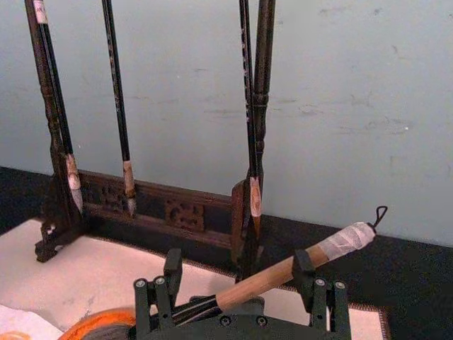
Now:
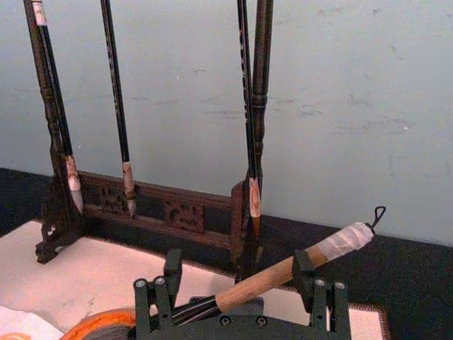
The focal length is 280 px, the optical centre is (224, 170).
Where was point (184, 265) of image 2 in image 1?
[184, 264]
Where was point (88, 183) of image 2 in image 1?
[87, 181]
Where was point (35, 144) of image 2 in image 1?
[34, 143]
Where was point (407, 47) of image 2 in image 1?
[408, 47]
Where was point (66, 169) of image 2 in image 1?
[66, 168]
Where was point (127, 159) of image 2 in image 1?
[128, 158]
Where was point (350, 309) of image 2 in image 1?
[351, 309]
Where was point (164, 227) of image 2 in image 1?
[164, 226]
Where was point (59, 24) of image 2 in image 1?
[59, 22]
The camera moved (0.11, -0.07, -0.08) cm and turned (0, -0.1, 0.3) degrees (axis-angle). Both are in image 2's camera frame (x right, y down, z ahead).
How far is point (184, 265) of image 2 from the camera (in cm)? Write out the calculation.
Same point in image 1: (184, 264)
Lens distortion: small
Without the rotation = (184, 264) rotated by (0, 0.1, -0.3) degrees = (185, 264)
Parallax in x = 185 − 184 = 1 px, too small to triangulate
Estimated depth ≈ 34.2 cm
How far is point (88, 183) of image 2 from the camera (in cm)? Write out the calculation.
Same point in image 1: (87, 181)
Lens distortion: small
Without the rotation = (87, 181) rotated by (0, 0.1, -0.3) degrees = (88, 182)
Parallax in y = 182 − 183 = -1 px, too small to triangulate
Estimated depth ≈ 34.2 cm
